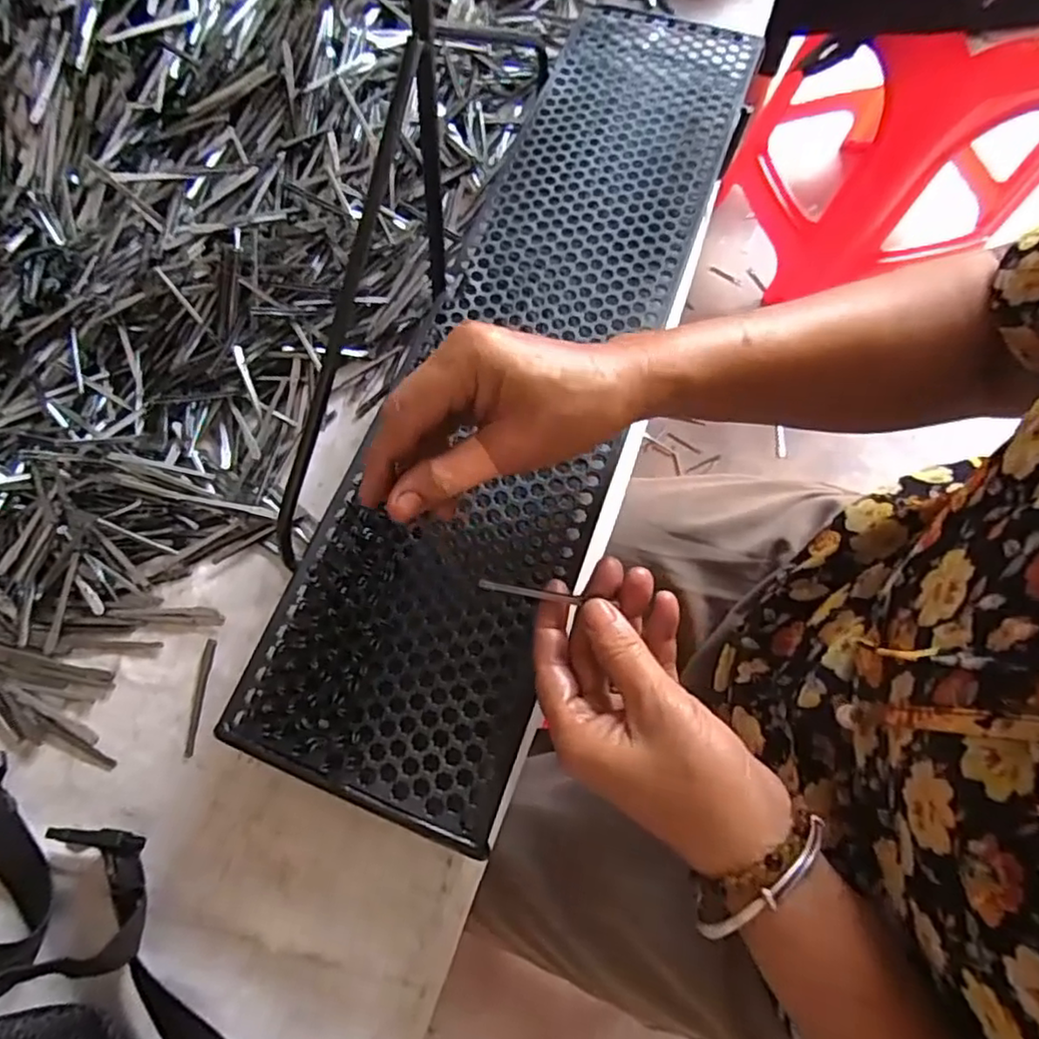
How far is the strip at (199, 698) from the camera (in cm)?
39.0
